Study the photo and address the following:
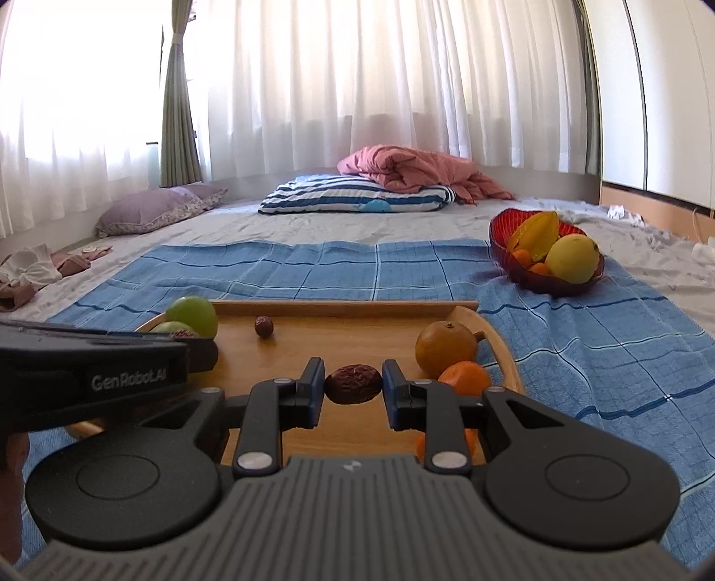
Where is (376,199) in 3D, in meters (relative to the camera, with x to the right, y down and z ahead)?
(0.076, -0.293, 1.123)

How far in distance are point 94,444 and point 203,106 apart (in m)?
1.972

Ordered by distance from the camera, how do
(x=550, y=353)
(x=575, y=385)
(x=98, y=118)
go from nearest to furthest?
1. (x=575, y=385)
2. (x=550, y=353)
3. (x=98, y=118)

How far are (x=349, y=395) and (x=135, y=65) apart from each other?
81.12 inches

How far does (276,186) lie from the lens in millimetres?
1711

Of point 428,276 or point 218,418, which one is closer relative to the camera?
point 218,418

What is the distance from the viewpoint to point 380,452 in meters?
0.207

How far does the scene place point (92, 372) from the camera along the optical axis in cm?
6.4

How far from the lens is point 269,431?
67mm

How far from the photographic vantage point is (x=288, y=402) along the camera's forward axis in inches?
3.60

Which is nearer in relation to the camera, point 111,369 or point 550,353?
point 111,369

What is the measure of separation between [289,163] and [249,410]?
5.739 ft

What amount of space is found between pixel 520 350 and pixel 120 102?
1.859 meters

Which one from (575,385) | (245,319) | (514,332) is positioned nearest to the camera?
(575,385)

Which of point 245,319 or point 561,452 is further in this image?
point 245,319

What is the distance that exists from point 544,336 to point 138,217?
1.386 meters

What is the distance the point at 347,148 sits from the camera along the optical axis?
5.283 feet

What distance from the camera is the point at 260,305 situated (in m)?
0.401

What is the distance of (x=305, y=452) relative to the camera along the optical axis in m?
0.209

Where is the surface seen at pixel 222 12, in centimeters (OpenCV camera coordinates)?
(-75.2, -154.5, 131.1)

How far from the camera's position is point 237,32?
135.9 centimetres

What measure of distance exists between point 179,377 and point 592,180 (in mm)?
2046

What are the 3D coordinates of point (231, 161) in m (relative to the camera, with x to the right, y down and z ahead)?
(-0.686, -0.686, 1.686)
